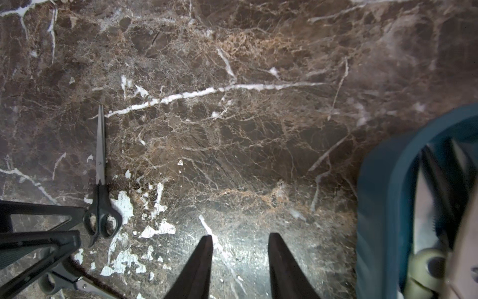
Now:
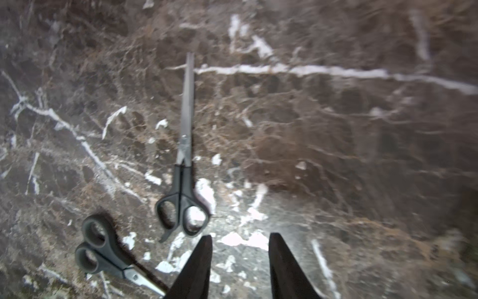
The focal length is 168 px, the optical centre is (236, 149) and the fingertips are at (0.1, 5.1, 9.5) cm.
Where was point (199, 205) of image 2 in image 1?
[110, 212]
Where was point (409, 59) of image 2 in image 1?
[223, 77]
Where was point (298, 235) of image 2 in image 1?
[189, 215]
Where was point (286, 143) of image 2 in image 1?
[168, 150]
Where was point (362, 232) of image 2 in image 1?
[228, 200]
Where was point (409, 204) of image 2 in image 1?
[249, 170]
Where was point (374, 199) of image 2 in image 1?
[229, 173]
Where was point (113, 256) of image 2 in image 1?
[65, 272]
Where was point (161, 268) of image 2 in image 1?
[104, 273]
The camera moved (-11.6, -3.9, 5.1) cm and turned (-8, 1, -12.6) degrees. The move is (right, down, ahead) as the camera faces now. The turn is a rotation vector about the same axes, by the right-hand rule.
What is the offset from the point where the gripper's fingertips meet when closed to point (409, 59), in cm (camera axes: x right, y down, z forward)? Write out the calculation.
In image 1: (223, 77)
Lens distortion: small
With the camera's turn undone = (223, 77) rotated by (8, -1, 12.6) degrees = (239, 46)
Disparity in x = 239 − 409 = -170 px
Pixels from centre = 239 − 236 = 3 px
Depth = (focal length × move right − pixels from centre × move ahead) / disparity = (168 × (-11.6) − 3 × 5.1) / (-170) = (-1948.8 − 15.3) / (-170) = -1964.1 / (-170) = 11.6 cm
Right of the camera ≈ 12.0 cm
Down from the camera ≈ -5.8 cm
Offset = (right, down, depth) − fingertips = (12.0, -5.8, 11.6) − (0.1, 5.1, 9.5) = (11.9, -10.9, 2.1) cm
Between the fingers? no
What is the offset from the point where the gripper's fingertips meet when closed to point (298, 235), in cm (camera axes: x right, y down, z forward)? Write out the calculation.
In image 1: (189, 215)
Lens distortion: small
With the camera's turn undone = (189, 215) rotated by (8, -1, 12.6) degrees = (177, 178)
Disparity in x = 177 − 298 = -121 px
Pixels from centre = 177 − 236 = -59 px
Depth = (focal length × move right − pixels from centre × move ahead) / disparity = (168 × (-11.6) − (-59) × 5.1) / (-121) = (-1948.8 − (-300.9)) / (-121) = -1647.9 / (-121) = 13.6 cm
Right of the camera ≈ 5.0 cm
Down from the camera ≈ 6.5 cm
Offset = (right, down, depth) − fingertips = (5.0, 6.5, 13.6) − (0.1, 5.1, 9.5) = (4.9, 1.4, 4.1) cm
Between the fingers? no
